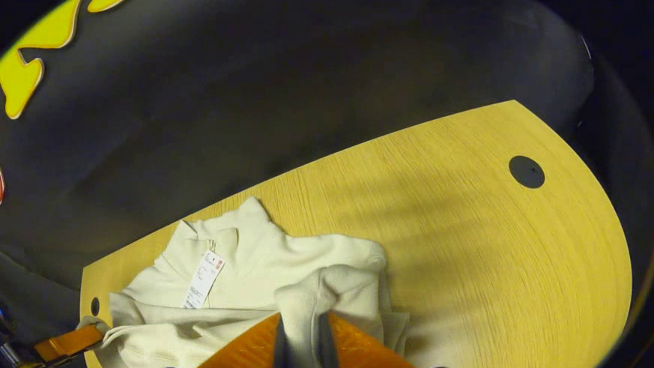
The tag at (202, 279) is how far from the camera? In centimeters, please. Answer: It's about 29 centimeters away.
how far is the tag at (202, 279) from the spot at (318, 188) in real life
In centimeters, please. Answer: Close to 23 centimeters.
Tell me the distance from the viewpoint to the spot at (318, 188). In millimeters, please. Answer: 358 millimeters.
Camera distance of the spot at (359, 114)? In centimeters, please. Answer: Its depth is about 34 centimeters.
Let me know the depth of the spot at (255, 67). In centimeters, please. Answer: The camera is 25 centimeters from the spot at (255, 67).
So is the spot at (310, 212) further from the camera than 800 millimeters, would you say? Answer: no
